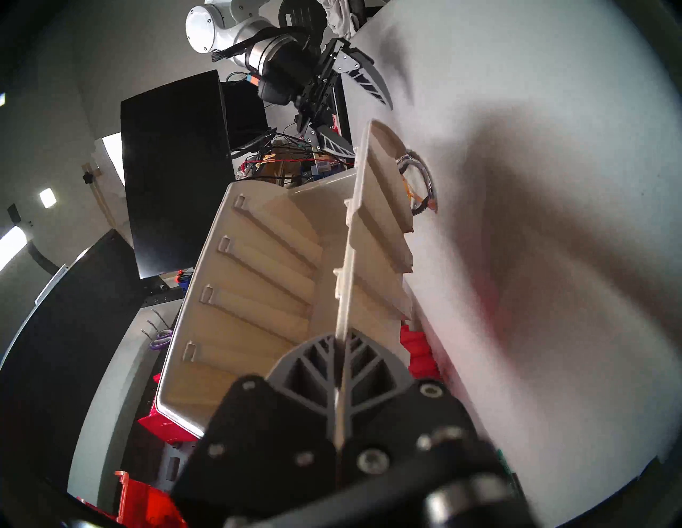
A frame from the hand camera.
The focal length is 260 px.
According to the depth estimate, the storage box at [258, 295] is 239 mm from the camera.
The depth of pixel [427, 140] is 300 mm.
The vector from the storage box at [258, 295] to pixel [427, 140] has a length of 262 mm.
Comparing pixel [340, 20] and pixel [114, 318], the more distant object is pixel [340, 20].
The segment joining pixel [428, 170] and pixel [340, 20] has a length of 1680 mm.
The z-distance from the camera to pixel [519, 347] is 209 mm.
